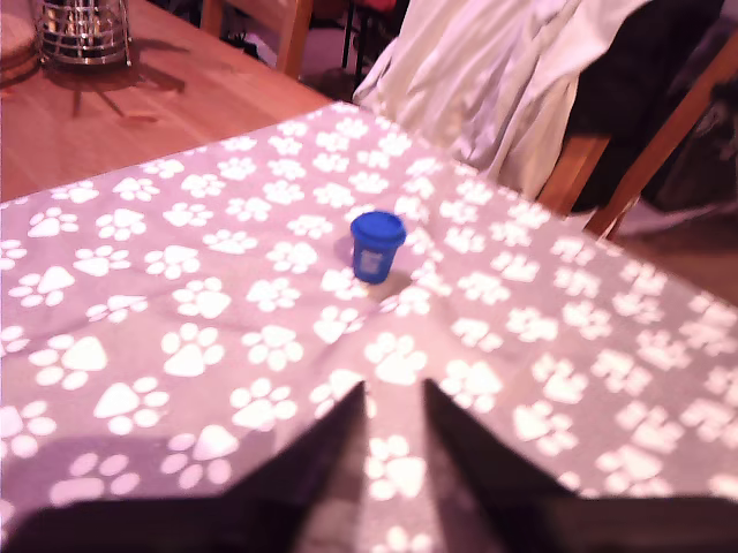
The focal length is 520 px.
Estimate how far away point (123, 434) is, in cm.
23.8
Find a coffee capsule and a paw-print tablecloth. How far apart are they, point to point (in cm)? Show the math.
Coffee capsule: at (377, 244), depth ≈ 31.8 cm
Paw-print tablecloth: at (209, 347), depth ≈ 28.1 cm
Gap in the image plane ≈ 10.8 cm
Depth gap = 31.8 − 28.1 = 3.7 cm
Total distance = √(gap in the image plane² + depth gap²) = √(10.8² + 3.7²) = 11.4 cm
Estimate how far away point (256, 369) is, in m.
0.275
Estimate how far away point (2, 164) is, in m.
0.395
